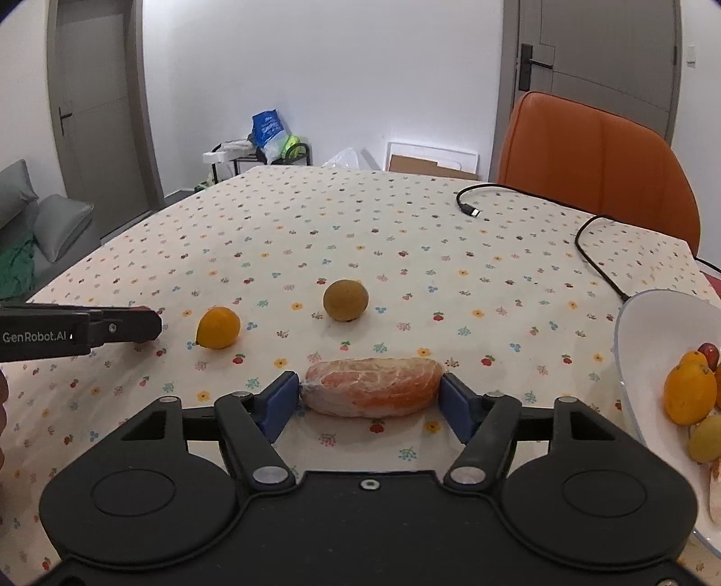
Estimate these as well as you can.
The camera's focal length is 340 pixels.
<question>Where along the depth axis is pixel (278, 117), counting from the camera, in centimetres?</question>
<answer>173.3 centimetres or so.</answer>
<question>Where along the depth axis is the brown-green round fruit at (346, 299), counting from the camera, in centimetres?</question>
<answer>20.1 centimetres or so.</answer>
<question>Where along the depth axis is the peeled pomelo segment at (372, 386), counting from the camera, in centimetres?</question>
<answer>12.6 centimetres or so.</answer>
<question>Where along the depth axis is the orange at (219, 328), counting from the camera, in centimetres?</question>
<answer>18.0 centimetres or so.</answer>
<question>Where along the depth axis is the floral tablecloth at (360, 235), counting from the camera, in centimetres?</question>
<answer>30.1 centimetres or so.</answer>
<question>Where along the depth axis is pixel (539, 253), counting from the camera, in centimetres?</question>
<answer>28.3 centimetres or so.</answer>
